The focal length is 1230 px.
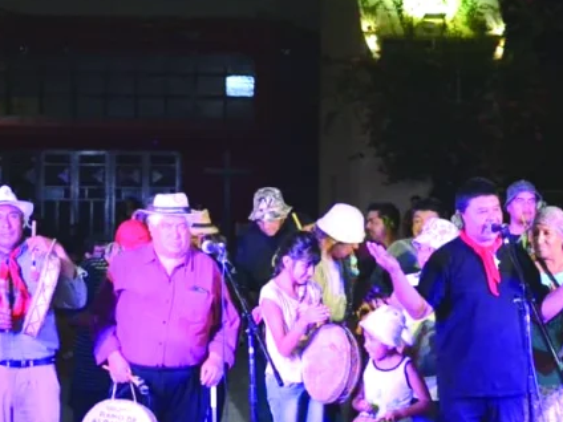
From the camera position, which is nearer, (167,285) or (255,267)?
(167,285)

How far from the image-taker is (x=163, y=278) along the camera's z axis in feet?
22.7

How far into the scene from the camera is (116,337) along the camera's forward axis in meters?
7.04

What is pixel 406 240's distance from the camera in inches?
325

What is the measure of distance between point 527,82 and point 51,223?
11.7 metres

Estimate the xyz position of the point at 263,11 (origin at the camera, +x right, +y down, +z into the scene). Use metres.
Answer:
(-0.36, -4.06, 25.30)

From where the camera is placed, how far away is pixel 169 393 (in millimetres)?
6933

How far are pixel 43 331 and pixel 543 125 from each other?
14065mm

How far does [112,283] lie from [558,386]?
264cm

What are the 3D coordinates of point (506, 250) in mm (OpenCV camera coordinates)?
(1198, 208, 6513)

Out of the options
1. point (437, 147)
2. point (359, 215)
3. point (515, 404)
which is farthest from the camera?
point (437, 147)

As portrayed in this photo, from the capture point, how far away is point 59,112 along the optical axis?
971 inches

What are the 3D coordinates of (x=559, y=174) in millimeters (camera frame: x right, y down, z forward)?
(4896, -645, 21543)

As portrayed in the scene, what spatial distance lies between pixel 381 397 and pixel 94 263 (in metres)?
2.29

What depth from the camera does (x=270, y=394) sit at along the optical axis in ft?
23.4

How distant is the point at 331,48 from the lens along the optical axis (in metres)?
21.8

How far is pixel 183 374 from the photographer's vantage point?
6.95 meters

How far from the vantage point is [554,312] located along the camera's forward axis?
636cm

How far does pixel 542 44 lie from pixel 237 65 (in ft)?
20.1

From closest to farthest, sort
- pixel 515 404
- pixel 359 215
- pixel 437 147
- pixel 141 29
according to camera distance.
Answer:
pixel 515 404 < pixel 359 215 < pixel 437 147 < pixel 141 29

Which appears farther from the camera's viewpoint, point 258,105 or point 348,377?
point 258,105

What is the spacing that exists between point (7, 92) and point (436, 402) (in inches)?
753

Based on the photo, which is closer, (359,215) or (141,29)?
(359,215)
